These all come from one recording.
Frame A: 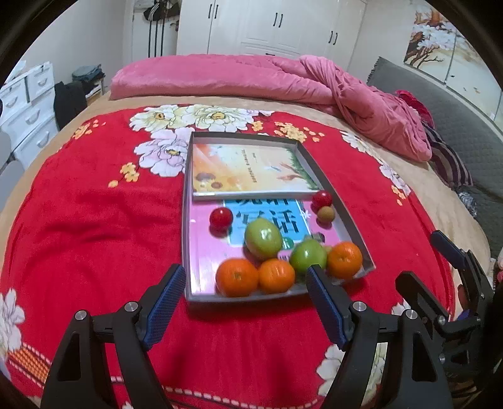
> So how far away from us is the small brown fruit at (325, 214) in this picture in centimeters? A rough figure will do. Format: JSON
{"value_cm": 27}
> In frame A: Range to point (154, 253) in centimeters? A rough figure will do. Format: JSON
{"value_cm": 20}
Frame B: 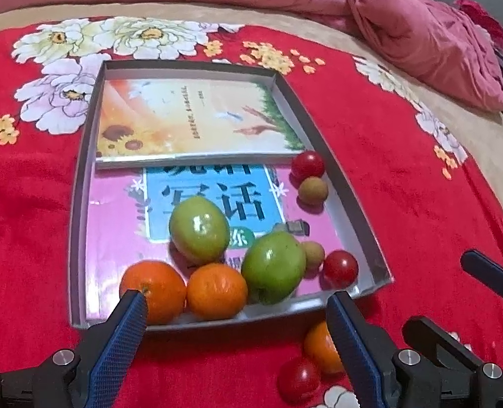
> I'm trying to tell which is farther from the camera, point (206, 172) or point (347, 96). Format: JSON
{"value": "point (347, 96)"}
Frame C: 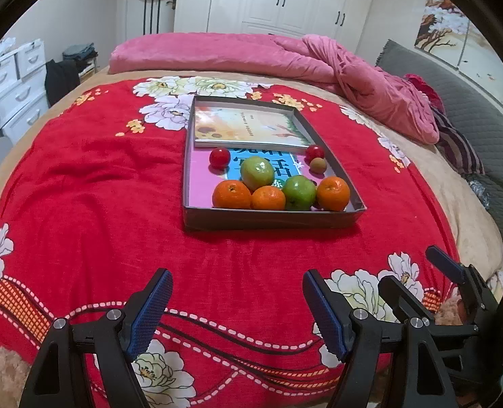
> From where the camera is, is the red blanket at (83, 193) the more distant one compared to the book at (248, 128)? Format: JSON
{"value": false}
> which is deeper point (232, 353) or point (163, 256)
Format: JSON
{"value": "point (163, 256)"}
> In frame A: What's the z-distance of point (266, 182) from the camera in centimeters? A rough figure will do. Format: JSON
{"value_cm": 30}
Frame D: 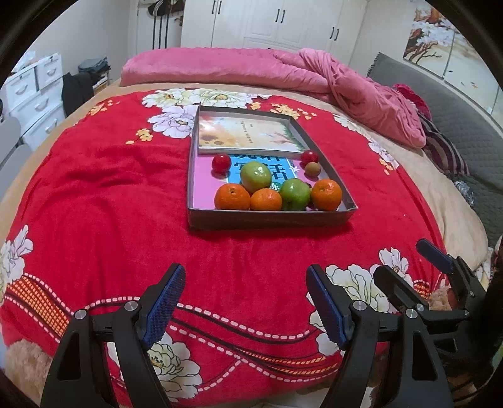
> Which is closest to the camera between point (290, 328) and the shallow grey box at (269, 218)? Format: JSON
{"value": "point (290, 328)"}
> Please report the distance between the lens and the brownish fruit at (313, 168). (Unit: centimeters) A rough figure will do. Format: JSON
{"value_cm": 31}
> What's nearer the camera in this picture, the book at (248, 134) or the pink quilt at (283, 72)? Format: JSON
{"value": "book"}
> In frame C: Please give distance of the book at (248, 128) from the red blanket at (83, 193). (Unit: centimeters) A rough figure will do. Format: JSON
{"value_cm": 29}
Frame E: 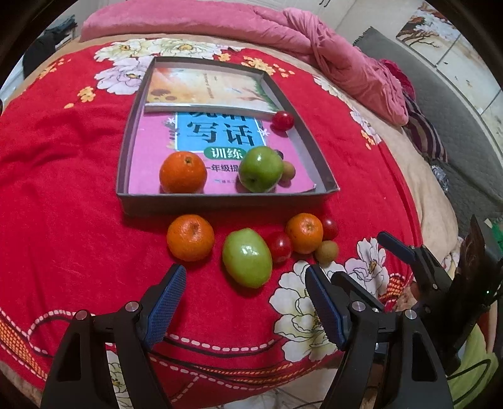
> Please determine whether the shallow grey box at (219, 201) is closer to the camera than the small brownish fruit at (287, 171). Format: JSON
{"value": true}
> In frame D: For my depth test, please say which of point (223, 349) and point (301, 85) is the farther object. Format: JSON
{"value": "point (301, 85)"}
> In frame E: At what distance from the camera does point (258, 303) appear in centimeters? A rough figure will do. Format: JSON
{"value_cm": 16}
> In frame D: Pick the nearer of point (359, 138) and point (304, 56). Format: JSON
{"value": "point (359, 138)"}
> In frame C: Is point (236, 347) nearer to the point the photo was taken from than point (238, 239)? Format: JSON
{"value": true}
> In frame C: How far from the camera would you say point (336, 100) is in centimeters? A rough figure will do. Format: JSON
{"value_cm": 68}
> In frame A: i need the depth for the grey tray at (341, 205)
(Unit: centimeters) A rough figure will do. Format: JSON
{"value_cm": 27}
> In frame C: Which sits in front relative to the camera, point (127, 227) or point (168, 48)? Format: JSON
{"value": "point (127, 227)"}
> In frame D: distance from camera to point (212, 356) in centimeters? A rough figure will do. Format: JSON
{"value_cm": 14}
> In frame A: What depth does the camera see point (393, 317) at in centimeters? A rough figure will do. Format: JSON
{"value_cm": 6}
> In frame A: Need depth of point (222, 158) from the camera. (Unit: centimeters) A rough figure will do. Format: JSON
{"value_cm": 32}
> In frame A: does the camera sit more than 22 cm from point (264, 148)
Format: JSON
{"value": true}
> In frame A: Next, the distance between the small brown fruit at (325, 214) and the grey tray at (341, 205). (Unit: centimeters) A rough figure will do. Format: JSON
{"value_cm": 3}
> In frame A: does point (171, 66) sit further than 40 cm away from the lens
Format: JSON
{"value": true}
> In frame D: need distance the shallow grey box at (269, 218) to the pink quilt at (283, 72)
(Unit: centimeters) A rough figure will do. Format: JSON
{"value_cm": 76}
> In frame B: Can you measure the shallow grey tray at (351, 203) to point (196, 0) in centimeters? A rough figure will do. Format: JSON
{"value_cm": 60}
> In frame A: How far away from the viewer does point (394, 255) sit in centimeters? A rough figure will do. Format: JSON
{"value_cm": 26}
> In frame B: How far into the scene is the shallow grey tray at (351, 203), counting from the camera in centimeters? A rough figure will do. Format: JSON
{"value_cm": 27}
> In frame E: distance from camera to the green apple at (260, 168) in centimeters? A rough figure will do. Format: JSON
{"value_cm": 17}
